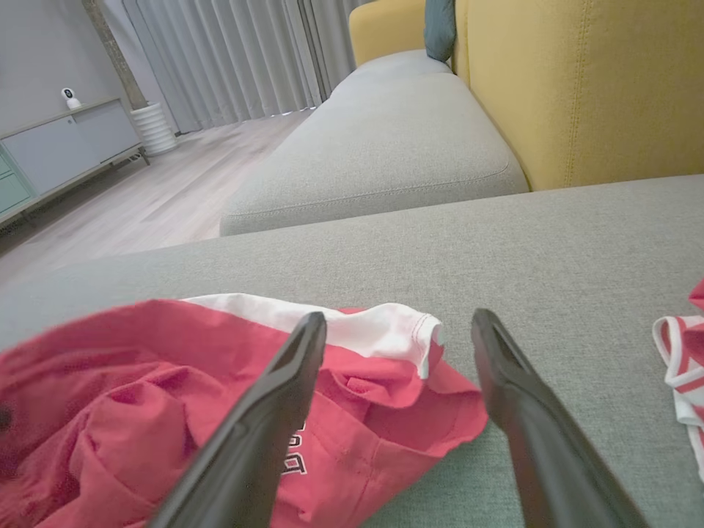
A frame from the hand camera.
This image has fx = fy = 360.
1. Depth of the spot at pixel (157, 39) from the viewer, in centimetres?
It's roughly 364.3 centimetres from the lens.
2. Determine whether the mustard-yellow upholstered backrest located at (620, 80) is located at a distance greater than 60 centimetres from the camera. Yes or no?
no
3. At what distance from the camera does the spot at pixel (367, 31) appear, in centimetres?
Looks like 255.9 centimetres.
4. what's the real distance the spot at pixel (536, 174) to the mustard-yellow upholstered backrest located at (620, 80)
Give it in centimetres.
17.9 centimetres or so.
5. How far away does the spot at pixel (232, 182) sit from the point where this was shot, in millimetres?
It's about 2125 millimetres away.
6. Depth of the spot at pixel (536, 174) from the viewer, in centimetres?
The camera is 57.3 centimetres from the spot at pixel (536, 174).
